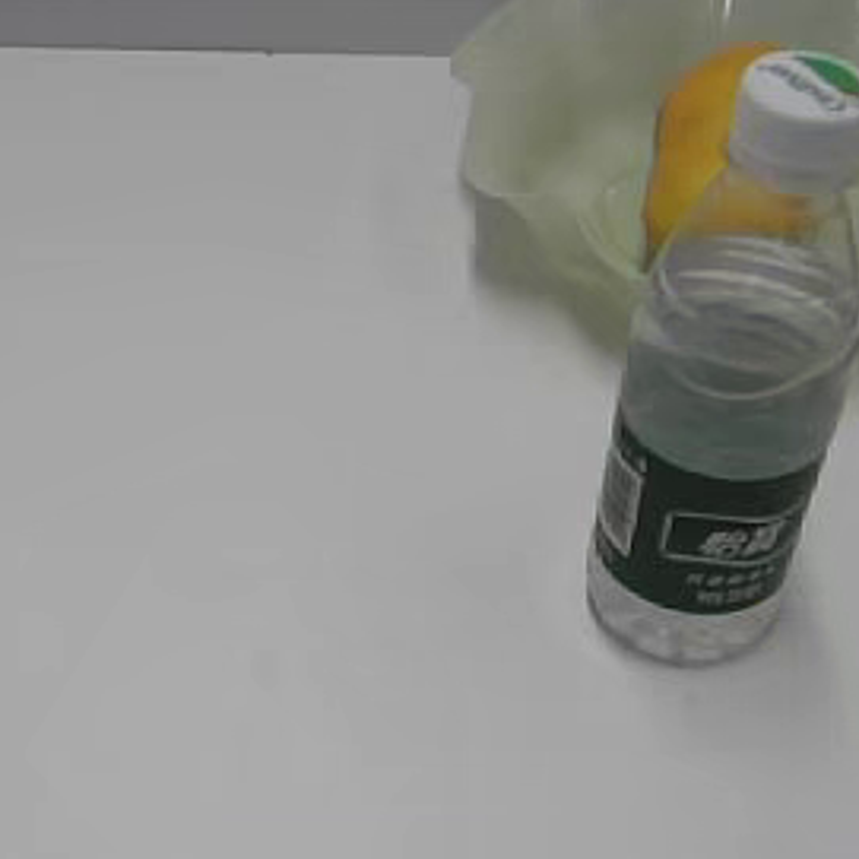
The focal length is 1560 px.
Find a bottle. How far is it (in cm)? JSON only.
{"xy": [746, 334], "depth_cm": 37.3}
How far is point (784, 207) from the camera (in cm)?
35.9
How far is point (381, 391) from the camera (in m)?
0.536
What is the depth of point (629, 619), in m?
0.448
